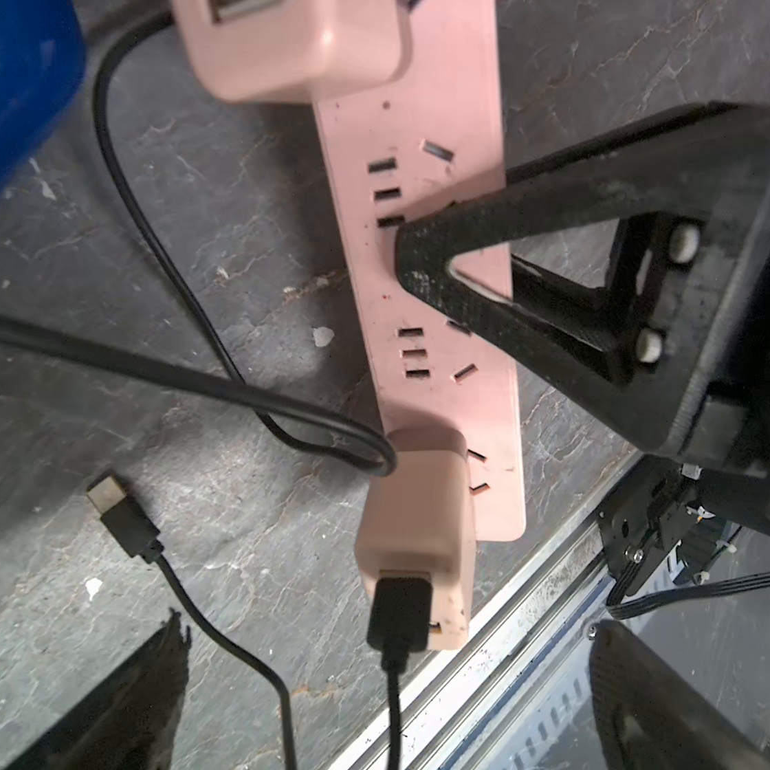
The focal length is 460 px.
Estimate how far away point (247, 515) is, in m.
0.154
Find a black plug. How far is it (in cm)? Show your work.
Location: (402, 597)
Opposite edges: (369, 621), (429, 629)
Size in pixels = √((429 − 369)² + (629 − 621)²) = 61 px
Physical size ≈ 1.4 cm
Distance from the camera = focal length × physical size ÷ size in pixels = 460 × 1.4 ÷ 61 = 10.6 cm
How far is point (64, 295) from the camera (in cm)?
11.7
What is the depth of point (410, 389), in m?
0.141
